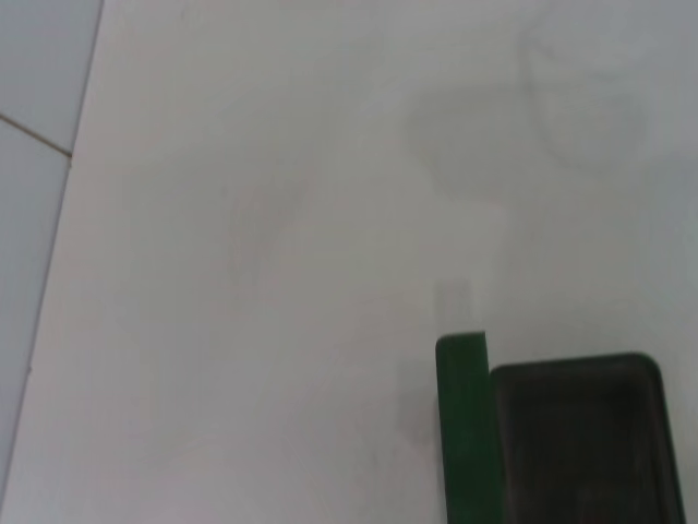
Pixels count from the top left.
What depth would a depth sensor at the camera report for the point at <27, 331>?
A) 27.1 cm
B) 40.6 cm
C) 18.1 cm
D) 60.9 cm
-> B
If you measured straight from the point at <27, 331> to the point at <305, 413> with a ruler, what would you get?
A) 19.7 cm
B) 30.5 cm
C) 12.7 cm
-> A
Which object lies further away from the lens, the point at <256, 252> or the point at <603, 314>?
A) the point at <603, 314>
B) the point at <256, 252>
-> B
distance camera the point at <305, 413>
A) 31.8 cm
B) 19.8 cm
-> A
